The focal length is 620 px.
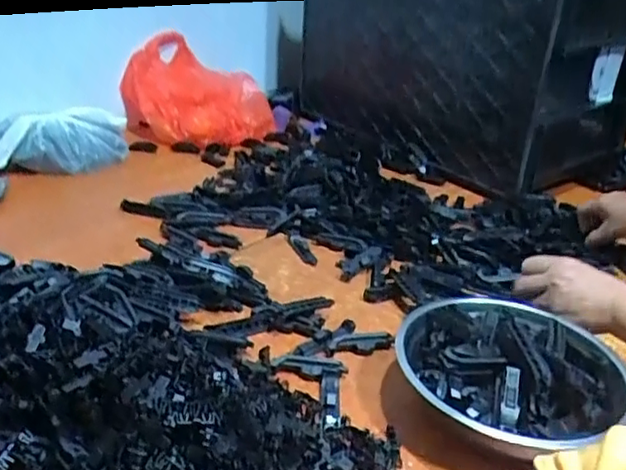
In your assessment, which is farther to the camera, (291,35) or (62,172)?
(291,35)

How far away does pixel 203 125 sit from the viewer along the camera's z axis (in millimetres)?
1195

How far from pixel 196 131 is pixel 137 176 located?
0.633ft

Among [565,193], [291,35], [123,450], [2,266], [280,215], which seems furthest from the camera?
[291,35]

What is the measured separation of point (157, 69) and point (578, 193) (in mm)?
864

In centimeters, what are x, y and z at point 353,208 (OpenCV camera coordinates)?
(5.8, -3.8, 89.9)

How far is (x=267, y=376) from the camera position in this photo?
588 millimetres

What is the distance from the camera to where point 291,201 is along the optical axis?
3.019ft

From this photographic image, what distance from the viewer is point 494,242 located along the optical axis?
851 millimetres

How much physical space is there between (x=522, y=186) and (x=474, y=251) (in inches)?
20.31

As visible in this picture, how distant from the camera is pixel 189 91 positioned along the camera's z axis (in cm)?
130.7

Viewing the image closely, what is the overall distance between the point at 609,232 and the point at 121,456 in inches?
28.46

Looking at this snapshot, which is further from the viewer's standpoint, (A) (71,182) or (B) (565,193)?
(B) (565,193)

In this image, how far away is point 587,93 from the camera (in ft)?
3.874

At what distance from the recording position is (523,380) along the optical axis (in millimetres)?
523

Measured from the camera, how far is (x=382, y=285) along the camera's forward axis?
0.750 m

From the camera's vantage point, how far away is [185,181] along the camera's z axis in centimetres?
103.8

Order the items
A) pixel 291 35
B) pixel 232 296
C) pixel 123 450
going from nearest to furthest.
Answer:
pixel 123 450
pixel 232 296
pixel 291 35

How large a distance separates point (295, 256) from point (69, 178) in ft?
1.411

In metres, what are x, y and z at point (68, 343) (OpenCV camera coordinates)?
(-0.194, 0.086, 0.493)

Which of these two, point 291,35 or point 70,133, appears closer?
point 70,133

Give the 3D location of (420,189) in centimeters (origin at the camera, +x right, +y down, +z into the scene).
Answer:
(18.3, -7.8, 105.7)

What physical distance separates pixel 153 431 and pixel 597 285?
0.461 m
